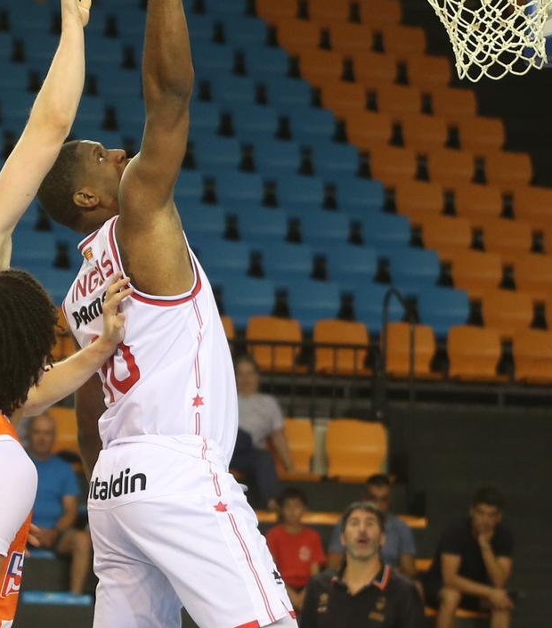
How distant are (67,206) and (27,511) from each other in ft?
6.24

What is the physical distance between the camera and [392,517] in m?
13.4

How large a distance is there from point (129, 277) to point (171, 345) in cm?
23

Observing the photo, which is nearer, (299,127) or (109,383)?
(109,383)

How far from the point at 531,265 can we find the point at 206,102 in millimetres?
3975

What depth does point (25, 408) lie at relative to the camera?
15.0 ft

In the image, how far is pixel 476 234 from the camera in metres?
18.6

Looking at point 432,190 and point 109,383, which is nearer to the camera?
point 109,383

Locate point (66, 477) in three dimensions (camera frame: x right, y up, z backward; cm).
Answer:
(-146, -113, -1303)

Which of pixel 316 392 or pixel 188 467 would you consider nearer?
pixel 188 467

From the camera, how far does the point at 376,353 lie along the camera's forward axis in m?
15.5

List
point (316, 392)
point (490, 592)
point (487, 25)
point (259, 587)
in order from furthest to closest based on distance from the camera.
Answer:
point (316, 392) > point (490, 592) > point (487, 25) > point (259, 587)

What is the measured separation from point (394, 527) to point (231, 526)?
807 cm

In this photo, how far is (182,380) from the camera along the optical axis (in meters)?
5.39

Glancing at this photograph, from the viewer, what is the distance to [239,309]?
1624 cm

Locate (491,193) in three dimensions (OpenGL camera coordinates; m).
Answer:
(2.15, 1.20, -18.93)

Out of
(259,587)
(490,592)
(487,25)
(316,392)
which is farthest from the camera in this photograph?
(316,392)

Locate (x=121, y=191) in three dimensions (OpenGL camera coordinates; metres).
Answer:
(-0.44, 0.34, -5.29)

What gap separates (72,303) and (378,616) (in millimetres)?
4124

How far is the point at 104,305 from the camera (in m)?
5.30

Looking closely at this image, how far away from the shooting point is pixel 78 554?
12.7 meters

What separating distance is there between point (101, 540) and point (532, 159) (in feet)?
51.2

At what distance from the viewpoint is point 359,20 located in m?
21.9
